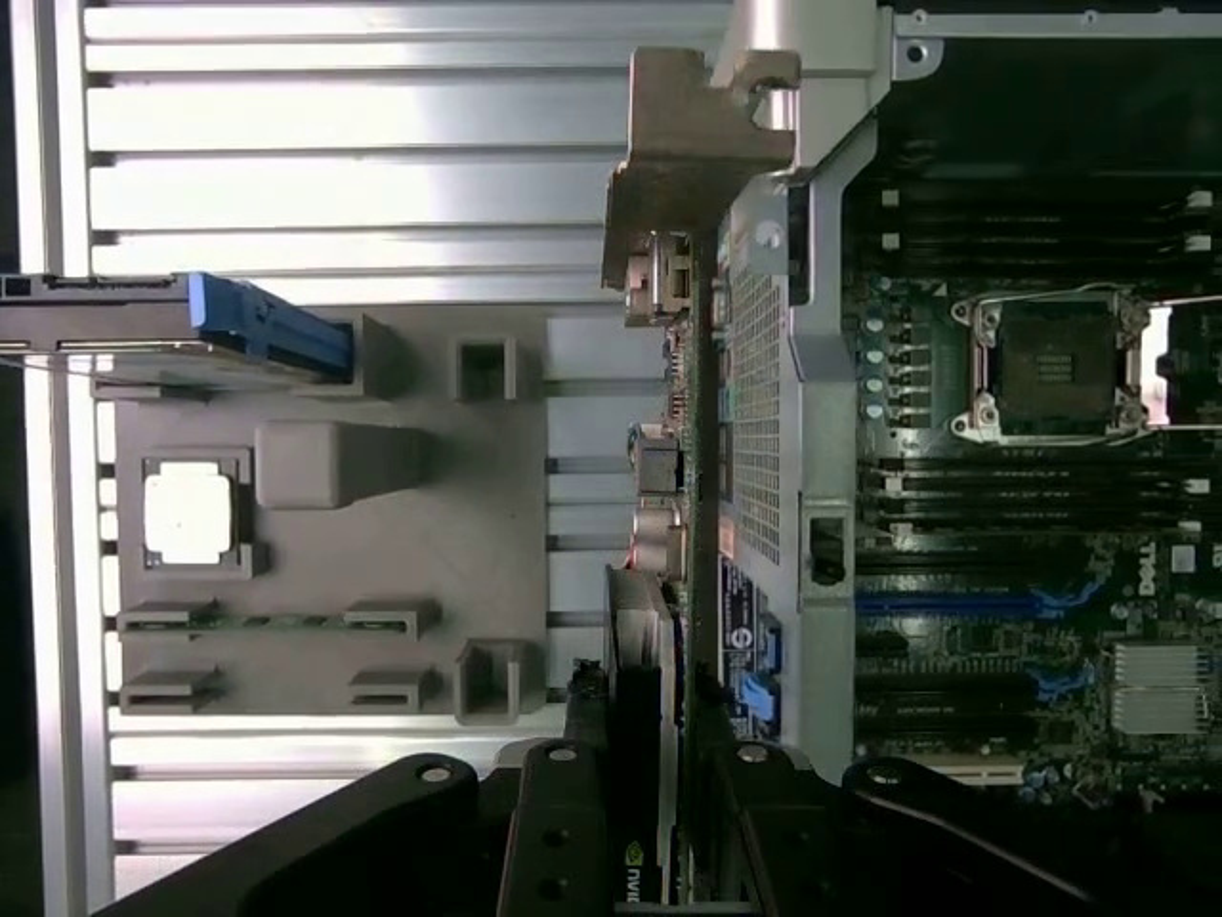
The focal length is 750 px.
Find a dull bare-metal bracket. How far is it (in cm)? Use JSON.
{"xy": [697, 148], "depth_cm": 10.6}
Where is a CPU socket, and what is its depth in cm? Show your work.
Position in the image: (1054, 354)
Opposite edges: (972, 366), (1138, 366)
Span in the image = 1138 - 972 = 166 px
Physical span ≈ 8.0 cm
Depth = focal length * physical span / span in the image = 750 * 8.0 / 166 = 36.1 cm
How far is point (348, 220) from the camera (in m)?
0.383
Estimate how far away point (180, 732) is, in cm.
39.2
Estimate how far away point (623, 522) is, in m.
0.389
